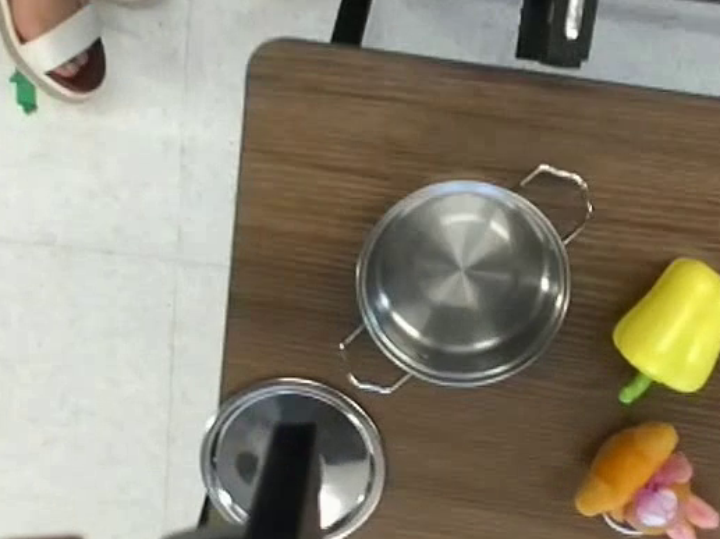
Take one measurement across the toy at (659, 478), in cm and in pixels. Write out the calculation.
Real span: about 5.5 cm
Opposite edges: (640, 532), (676, 431)
Span in pixels = sqrt((676 - 640)^2 + (532 - 431)^2) = 107 px
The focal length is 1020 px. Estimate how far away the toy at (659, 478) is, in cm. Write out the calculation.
Distance = focal length * real span / span in pixels = 1020 * 5.5 / 107 = 52.4 cm
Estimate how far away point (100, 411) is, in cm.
135.8
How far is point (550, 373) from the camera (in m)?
0.532
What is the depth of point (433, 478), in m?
0.553
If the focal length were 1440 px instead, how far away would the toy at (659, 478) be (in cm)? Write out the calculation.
Distance = focal length * real span / span in pixels = 1440 * 5.5 / 107 = 74.0 cm
